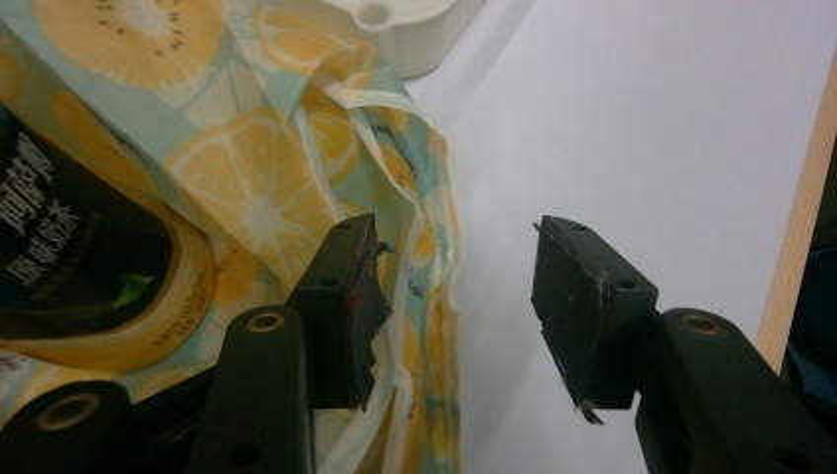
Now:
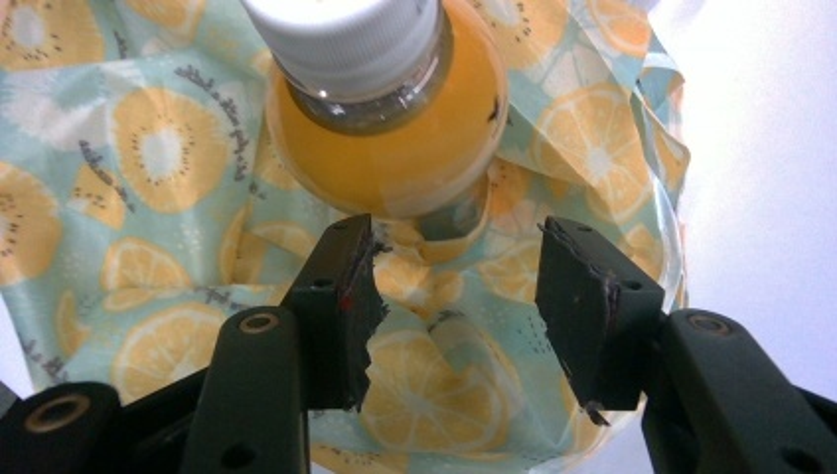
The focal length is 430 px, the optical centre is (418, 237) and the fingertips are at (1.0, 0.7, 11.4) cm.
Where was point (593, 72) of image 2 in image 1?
[249, 93]
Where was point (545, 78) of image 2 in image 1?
[193, 102]
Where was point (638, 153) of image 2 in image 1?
[316, 200]
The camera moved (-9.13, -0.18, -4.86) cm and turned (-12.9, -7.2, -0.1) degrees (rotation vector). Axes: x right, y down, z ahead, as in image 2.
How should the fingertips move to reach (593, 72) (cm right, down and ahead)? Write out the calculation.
In image 1: (249, 93)
Lens distortion: small
With the camera's turn undone = (249, 93) rotated by (12.9, 7.2, 0.1) degrees = (295, -17)
Parallax in x = 295 - 593 = -298 px
Pixels from centre = 295 - 418 = -123 px
Depth = (focal length * move right - pixels from centre * move ahead) / parallax = (430 * (-9.13) - (-123) * (-4.86)) / (-298) = (-3925.9 - 597.78) / (-298) = -4523.68 / (-298) = 15.2 cm
Right of the camera = (x - centre x) * depth / focal length = (593 - 418) * 15.2 / 430 = 6.2 cm
Down from the camera = (y - centre y) * depth / focal length = (72 - 237) * 15.2 / 430 = -5.8 cm
Offset = (right, down, depth) - fingertips = (6.2, -5.8, 15.2) - (1.0, 0.7, 11.4) = (5.2, -6.5, 3.8) cm
Would the fingertips close on that exact spot? no
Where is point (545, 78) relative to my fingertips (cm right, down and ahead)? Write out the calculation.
In image 1: (193, 102)
Lens distortion: small
With the camera's turn undone = (193, 102) rotated by (12.9, 7.2, 0.1) degrees = (240, -3)
Parallax in x = 240 - 545 = -305 px
Pixels from centre = 240 - 418 = -178 px
Depth = (focal length * move right - pixels from centre * move ahead) / parallax = (430 * (-9.13) - (-178) * (-4.86)) / (-305) = (-3925.9 - 865.08) / (-305) = -4790.98 / (-305) = 15.7 cm
Right of the camera = (x - centre x) * depth / focal length = (545 - 418) * 15.7 / 430 = 4.6 cm
Down from the camera = (y - centre y) * depth / focal length = (78 - 237) * 15.7 / 430 = -5.8 cm
Offset = (right, down, depth) - fingertips = (4.6, -5.8, 15.7) - (1.0, 0.7, 11.4) = (3.6, -6.5, 4.3) cm
Would the fingertips close on that exact spot? no
